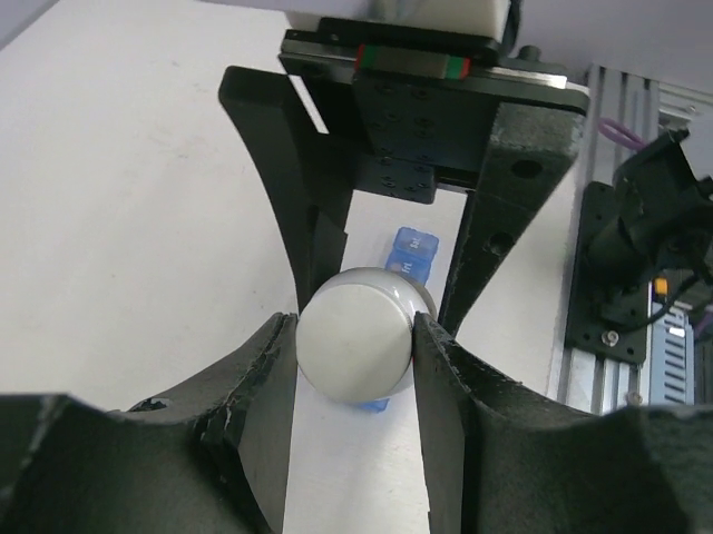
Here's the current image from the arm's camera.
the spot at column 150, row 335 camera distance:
37.7 cm
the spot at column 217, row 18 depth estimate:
57.6 cm
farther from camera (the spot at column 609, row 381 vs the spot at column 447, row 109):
the spot at column 609, row 381
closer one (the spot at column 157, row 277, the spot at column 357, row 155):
the spot at column 357, row 155
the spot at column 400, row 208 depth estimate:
45.1 cm
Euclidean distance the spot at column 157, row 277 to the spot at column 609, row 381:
41.9 cm
